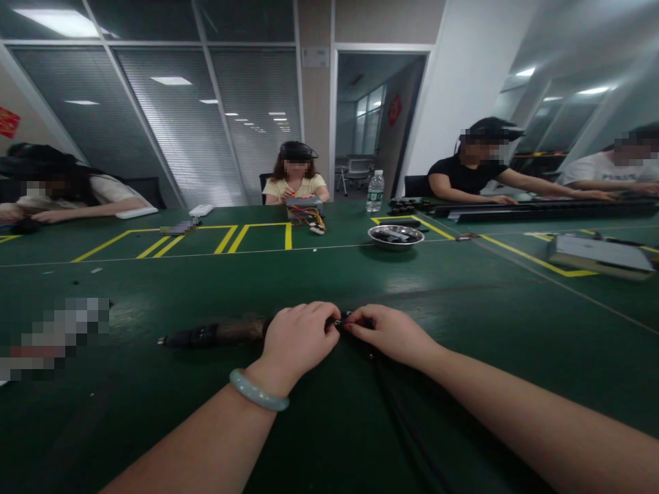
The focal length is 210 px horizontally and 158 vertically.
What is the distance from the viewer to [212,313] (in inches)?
15.54

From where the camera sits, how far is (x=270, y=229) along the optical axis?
0.802 m

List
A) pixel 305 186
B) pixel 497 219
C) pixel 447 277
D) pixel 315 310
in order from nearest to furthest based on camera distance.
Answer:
pixel 315 310 → pixel 447 277 → pixel 497 219 → pixel 305 186

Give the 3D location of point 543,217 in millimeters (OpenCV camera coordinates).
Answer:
(820, -149, 869)

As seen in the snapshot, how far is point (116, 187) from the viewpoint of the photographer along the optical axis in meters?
1.010

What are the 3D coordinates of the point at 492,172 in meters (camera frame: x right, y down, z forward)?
(0.950, -0.584, 1.301)

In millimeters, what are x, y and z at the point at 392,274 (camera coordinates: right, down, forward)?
(153, 91, 534)

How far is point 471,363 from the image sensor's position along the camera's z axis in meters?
0.255

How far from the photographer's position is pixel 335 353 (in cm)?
32.3

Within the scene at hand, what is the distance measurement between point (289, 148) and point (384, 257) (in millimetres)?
994

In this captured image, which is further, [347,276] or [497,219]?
[497,219]

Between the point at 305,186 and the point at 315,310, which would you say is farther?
the point at 305,186

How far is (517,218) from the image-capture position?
2.839ft

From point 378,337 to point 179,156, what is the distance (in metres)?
3.422

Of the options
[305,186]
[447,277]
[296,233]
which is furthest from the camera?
[305,186]

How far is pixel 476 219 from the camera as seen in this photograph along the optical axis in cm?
86.1

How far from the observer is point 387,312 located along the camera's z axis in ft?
1.053

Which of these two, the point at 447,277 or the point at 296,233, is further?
the point at 296,233

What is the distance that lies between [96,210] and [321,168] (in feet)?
6.873

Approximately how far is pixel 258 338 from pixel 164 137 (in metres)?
3.297

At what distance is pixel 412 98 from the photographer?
2.283 meters

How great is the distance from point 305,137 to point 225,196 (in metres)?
1.498

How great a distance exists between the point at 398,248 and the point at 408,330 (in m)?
0.405
